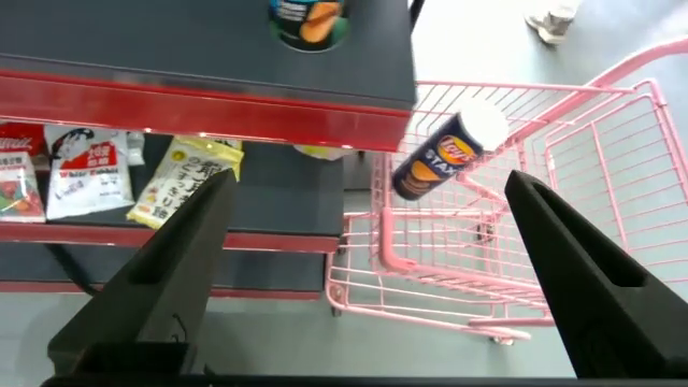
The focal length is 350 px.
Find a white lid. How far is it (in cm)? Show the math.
Position in the image: (486, 125)
Edge pixels: (463, 102), (504, 142)
Apparent span = sqrt((504 - 463)^2 + (142 - 102)^2) = 57 px
Actual span: about 7.0 cm
Distance = focal length * actual span / apparent span = 350 * 7.0 / 57 = 43.0 cm
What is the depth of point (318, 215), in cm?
67.0
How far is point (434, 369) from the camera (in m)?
1.089
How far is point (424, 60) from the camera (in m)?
1.565
